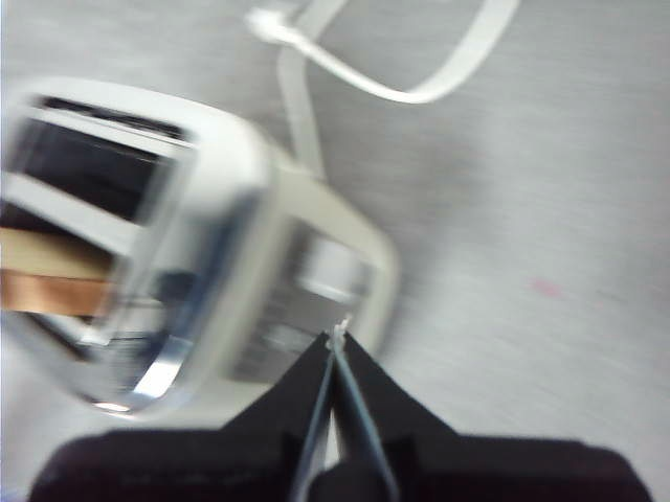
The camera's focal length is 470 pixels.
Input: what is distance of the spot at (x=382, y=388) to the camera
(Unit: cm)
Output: ~9.7 centimeters
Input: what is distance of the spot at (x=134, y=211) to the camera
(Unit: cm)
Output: ~24.3 centimeters
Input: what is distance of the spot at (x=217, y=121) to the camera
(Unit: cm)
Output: ~22.5 centimeters
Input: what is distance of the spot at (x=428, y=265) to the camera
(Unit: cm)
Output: ~35.0 centimeters
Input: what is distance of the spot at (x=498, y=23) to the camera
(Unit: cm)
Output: ~38.3 centimeters
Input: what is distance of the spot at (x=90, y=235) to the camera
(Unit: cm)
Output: ~24.5 centimeters
